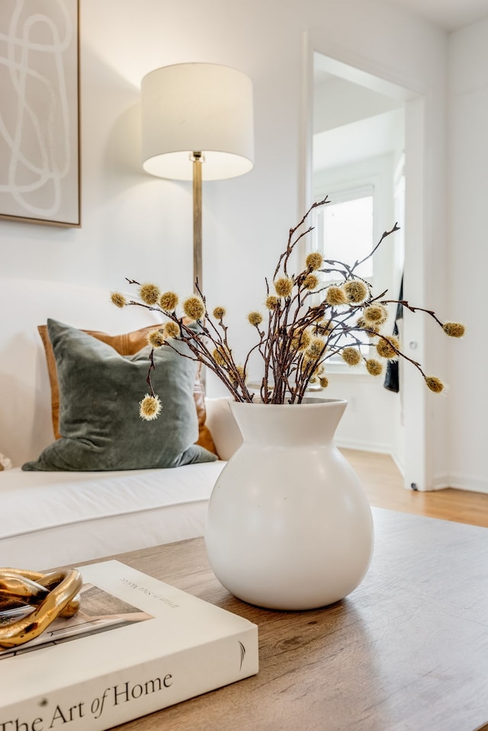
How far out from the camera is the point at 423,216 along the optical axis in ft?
12.5

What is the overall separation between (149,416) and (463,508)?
3.00 m

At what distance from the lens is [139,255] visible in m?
2.61

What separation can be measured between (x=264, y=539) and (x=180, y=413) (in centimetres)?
108

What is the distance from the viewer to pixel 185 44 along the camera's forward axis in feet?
8.97

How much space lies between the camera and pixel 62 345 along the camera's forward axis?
1858 mm

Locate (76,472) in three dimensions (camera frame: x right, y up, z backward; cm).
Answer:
(-45, -29, -175)

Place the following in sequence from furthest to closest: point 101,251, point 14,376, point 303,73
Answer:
1. point 303,73
2. point 101,251
3. point 14,376

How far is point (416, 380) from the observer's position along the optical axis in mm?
3824

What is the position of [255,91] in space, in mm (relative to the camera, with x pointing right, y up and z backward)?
(53, 1241, -2969)

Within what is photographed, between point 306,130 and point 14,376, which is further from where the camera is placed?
point 306,130

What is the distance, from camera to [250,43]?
2953mm

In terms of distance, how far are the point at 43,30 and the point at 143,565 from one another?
202 centimetres

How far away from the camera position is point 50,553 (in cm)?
138

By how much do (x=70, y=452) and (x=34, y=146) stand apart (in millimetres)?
1141

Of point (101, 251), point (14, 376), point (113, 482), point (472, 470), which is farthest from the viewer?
point (472, 470)

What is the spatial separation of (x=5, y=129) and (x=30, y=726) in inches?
81.6

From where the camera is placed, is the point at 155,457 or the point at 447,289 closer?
the point at 155,457

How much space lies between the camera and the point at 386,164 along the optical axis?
5309 millimetres

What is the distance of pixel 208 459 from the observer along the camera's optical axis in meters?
1.95

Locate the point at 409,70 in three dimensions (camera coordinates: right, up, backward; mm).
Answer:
(936, 1675, -3719)

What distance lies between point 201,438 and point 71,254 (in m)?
0.87

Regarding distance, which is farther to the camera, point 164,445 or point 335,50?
point 335,50
